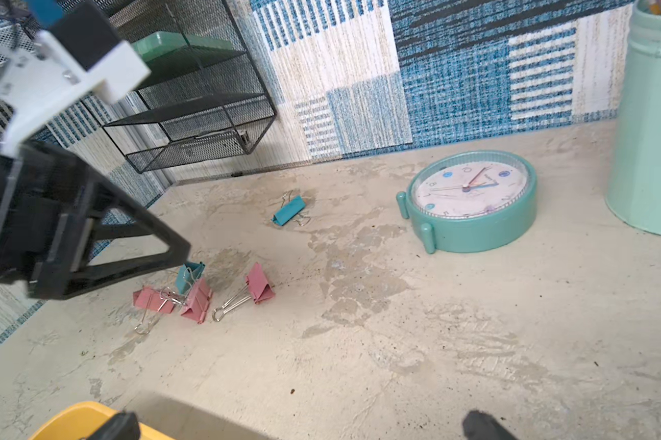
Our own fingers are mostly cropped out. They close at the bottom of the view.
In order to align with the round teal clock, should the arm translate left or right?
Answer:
Right
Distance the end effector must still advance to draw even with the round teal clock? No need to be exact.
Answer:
27 cm
